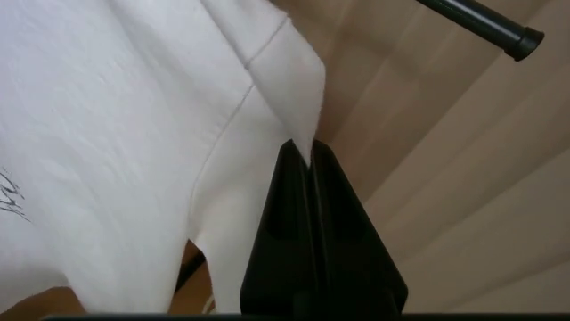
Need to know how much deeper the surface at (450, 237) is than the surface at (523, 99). by 22.8 centimeters
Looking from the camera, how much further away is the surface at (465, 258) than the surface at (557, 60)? That's about 28.6 centimeters.
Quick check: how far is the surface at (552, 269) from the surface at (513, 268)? Around 6.7 centimeters, point to point.
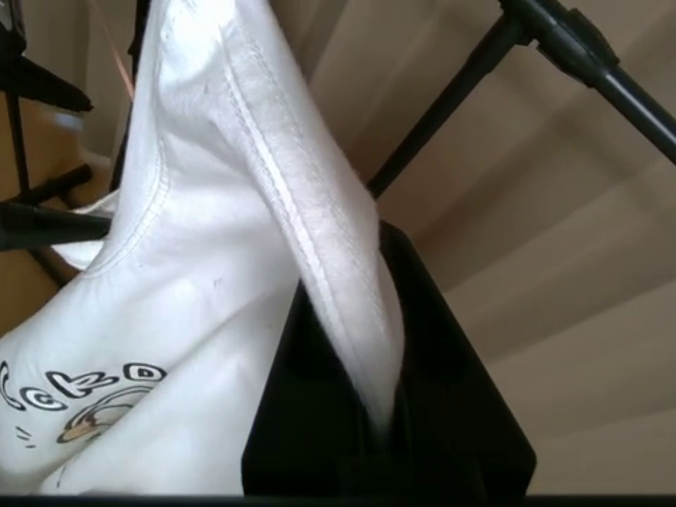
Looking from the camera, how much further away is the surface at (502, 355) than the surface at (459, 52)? That's about 25.3 centimeters.
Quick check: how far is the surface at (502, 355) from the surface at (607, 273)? Around 27.0 centimeters, point to point.
